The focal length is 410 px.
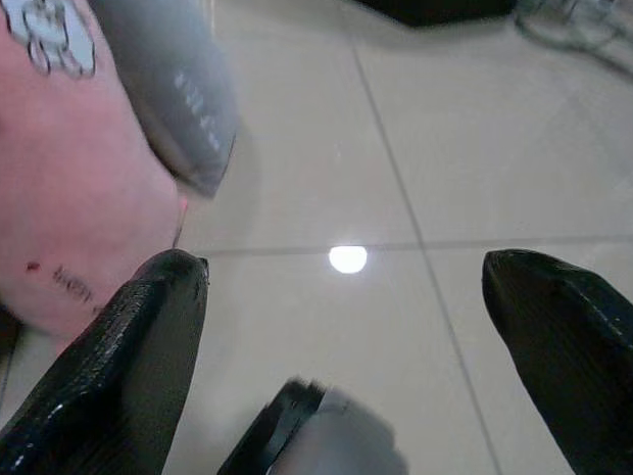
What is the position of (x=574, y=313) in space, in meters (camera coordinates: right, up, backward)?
(0.043, -0.013, -0.069)

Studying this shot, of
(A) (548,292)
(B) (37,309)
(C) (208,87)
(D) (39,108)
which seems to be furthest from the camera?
(C) (208,87)

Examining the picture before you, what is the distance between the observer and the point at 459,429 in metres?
0.496

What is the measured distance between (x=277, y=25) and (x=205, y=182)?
445 mm

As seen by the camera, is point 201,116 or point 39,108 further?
point 201,116

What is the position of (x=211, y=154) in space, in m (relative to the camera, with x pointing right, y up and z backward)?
(-0.145, 0.114, -0.573)

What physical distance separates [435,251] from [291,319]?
25.5 centimetres

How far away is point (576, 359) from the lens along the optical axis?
6.9 cm

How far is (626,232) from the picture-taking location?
760 millimetres

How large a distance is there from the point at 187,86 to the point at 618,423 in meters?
0.521

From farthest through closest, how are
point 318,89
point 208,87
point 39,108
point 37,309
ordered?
1. point 318,89
2. point 208,87
3. point 37,309
4. point 39,108

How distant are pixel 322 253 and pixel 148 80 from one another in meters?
0.312

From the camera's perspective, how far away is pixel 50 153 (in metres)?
0.327

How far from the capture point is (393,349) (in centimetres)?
53.4

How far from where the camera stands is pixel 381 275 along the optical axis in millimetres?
597

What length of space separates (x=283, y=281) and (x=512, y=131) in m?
0.569

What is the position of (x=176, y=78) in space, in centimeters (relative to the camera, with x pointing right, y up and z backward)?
(-16.4, 18.6, -48.2)

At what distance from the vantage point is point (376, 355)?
525 mm

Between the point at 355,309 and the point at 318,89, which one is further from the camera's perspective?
the point at 318,89

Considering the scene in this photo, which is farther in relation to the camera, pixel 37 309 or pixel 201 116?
pixel 201 116

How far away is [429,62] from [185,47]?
1.911ft

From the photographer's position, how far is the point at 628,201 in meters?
0.790

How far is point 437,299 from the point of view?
0.591 m
